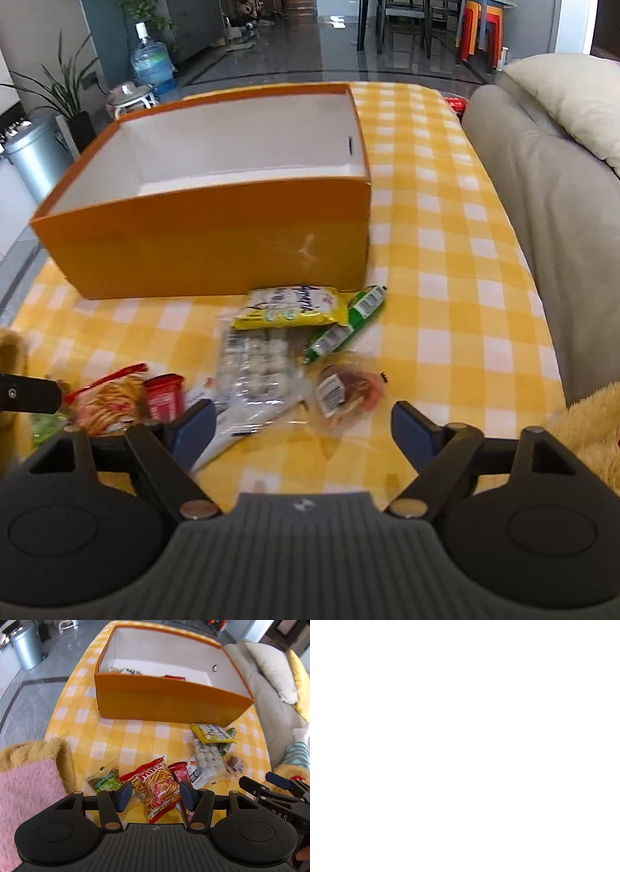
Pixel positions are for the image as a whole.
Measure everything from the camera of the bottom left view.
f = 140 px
* **the checked table at (x=108, y=740) distance from viewpoint:** 25.3 cm.
* **the small red packet at (x=179, y=773) camera depth:** 23.4 cm.
* **camera range to the orange box at (x=170, y=703):** 23.6 cm.
* **the small green raisin packet at (x=105, y=782) depth value:** 19.3 cm.
* **range to the spot at (x=47, y=712):** 64.7 cm.
* **the spot at (x=196, y=776) to the spot at (x=126, y=684) depth separation:** 6.4 cm.
